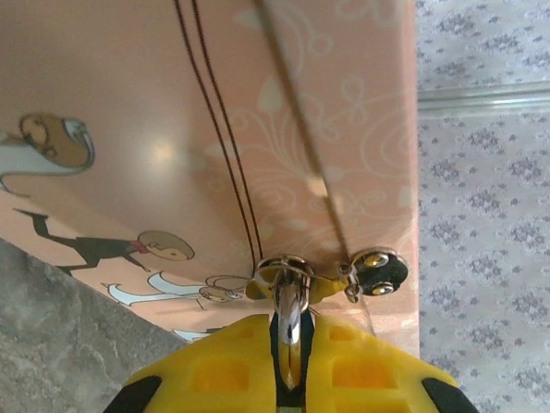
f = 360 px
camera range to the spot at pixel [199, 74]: 4.3 centimeters
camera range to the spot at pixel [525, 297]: 58.3 centimeters
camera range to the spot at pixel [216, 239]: 7.5 centimeters
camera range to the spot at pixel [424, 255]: 65.4 centimeters
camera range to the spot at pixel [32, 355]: 12.6 centimeters
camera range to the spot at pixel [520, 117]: 63.4 centimeters
